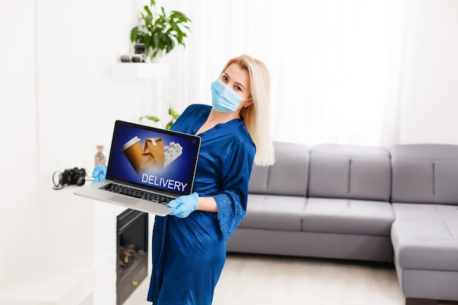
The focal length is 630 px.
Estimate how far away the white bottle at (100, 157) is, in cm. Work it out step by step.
Edges: (98, 144), (100, 165)
Real size ~ 11.9 cm
Size in the image = sqrt((100 - 98)**2 + (165 - 144)**2) = 21 px
Distance from the camera = focal length * real size / size in the image = 630 * 11.9 / 21 = 357.0 cm
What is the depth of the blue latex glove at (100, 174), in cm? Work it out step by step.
Edges: (99, 165), (99, 181)
Real size ~ 6.5 cm
Size in the image = 181 - 165 = 16 px
Distance from the camera = focal length * real size / size in the image = 630 * 6.5 / 16 = 255.9 cm
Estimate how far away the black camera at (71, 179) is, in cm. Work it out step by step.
Edges: (52, 180), (86, 175)
Real size ~ 18.4 cm
Size in the image = sqrt((86 - 52)**2 + (180 - 175)**2) = 34 px
Distance from the camera = focal length * real size / size in the image = 630 * 18.4 / 34 = 340.9 cm
